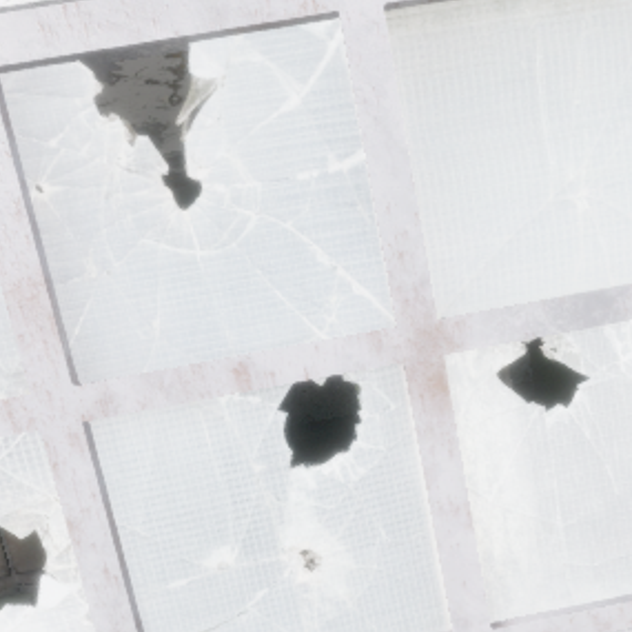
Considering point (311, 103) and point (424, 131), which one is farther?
point (424, 131)

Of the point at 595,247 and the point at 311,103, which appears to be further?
the point at 595,247

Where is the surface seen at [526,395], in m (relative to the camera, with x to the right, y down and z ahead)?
(5.82, 2.23, 18.72)

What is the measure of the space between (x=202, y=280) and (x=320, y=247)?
3.42 metres

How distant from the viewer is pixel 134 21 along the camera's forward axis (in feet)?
8.48

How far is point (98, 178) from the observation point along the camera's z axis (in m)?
12.9

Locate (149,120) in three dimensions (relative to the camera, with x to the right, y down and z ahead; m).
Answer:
(-2.06, -2.43, 10.21)

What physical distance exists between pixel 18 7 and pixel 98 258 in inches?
757

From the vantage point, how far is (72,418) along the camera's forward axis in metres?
2.60

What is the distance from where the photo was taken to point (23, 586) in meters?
9.33

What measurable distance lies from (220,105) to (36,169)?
3.44 metres

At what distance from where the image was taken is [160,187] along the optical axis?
46.8 feet

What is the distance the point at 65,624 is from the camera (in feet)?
30.6

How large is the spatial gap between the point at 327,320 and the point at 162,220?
17.4ft

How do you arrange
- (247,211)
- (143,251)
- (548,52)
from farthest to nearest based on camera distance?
(143,251) > (247,211) > (548,52)

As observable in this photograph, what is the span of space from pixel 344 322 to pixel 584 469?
9097mm

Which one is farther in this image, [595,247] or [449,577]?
[595,247]

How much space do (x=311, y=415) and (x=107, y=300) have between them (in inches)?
255

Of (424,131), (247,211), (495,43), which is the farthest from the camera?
(247,211)

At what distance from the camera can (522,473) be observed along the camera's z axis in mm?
8459

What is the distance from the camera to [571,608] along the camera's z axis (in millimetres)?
2502

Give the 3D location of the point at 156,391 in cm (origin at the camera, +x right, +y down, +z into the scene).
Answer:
(-54, 28, 258)

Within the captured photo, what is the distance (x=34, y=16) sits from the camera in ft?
8.56
